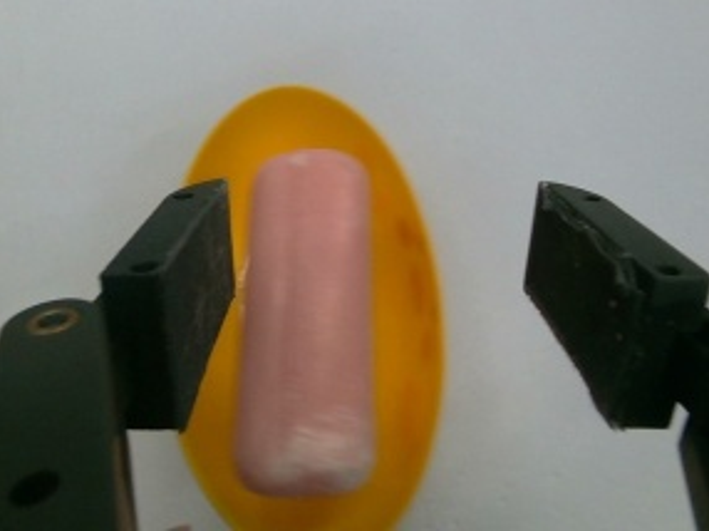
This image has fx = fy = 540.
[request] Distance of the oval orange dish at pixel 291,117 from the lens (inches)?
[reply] 6.4 inches.
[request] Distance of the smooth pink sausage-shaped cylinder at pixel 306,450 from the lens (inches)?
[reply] 4.4 inches.
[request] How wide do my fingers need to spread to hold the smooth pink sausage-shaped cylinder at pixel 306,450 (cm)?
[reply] 3.0 centimeters.
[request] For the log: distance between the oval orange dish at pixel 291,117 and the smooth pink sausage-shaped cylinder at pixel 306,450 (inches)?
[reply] 3.7 inches.
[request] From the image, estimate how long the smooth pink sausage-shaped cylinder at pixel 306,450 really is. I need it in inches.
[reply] 3.2 inches.
